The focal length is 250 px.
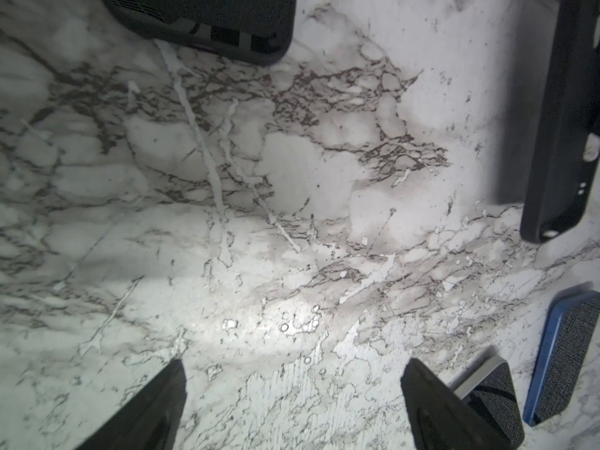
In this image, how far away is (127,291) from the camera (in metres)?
0.117

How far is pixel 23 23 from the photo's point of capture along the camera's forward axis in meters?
0.088

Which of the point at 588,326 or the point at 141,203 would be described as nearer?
the point at 141,203

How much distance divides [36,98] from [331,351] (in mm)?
190

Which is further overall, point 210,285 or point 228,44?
point 210,285

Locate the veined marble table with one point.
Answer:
(273,175)

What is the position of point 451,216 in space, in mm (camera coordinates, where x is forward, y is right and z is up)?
(182, 107, 6)

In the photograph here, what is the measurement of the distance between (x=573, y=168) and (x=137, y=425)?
9.69 inches

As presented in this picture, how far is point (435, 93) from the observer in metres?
0.157

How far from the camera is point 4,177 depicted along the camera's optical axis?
3.69 inches

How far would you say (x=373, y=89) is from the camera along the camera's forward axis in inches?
5.57

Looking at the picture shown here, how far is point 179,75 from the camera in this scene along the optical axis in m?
0.108

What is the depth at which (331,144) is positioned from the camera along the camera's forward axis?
5.49 inches

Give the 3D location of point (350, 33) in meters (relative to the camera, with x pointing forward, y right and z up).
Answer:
(0.131, 0.025, 0.091)

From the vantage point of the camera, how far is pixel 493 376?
8.84 inches

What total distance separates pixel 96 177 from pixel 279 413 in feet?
0.541

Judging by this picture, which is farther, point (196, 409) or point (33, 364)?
point (196, 409)

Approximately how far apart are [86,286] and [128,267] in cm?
1.9
